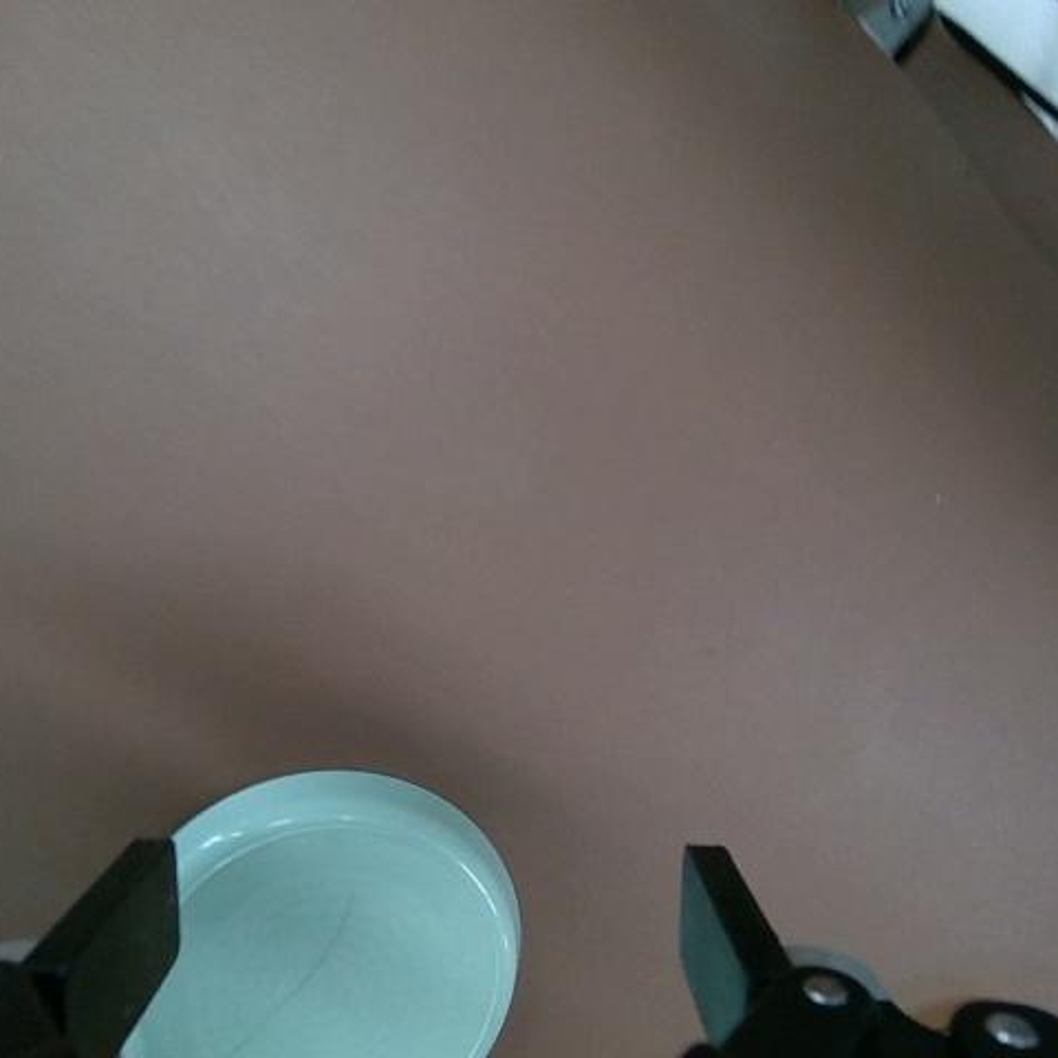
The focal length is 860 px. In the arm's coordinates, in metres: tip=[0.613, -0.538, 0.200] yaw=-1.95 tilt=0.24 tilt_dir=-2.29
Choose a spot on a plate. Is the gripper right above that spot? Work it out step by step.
Plate: pixel (349, 904)
Spot straight below the gripper: (351, 607)
Gap right in the image ~ -0.009 m
Gap up in the image ~ -0.126 m
Image right, in the arm's axes = (cos(yaw), sin(yaw)) = (cos(-1.95), sin(-1.95)) = (-0.370, -0.929)
Image up, in the arm's axes = (-sin(yaw), cos(yaw)) = (0.929, -0.370)
Move = gap right * image right + gap up * image up = -0.009 * (-0.370, -0.929) + (-0.126) * (0.929, -0.370) = (-0.114, 0.055) m
Goal = tip + move = (0.613, -0.538) + (-0.114, 0.055) = (0.499, -0.483) m
Length of the move = sqrt((-0.114)**2 + 0.055**2) = 0.127 m
Lined up (within 0.02 m)? 0.127 >= 0.02, so no
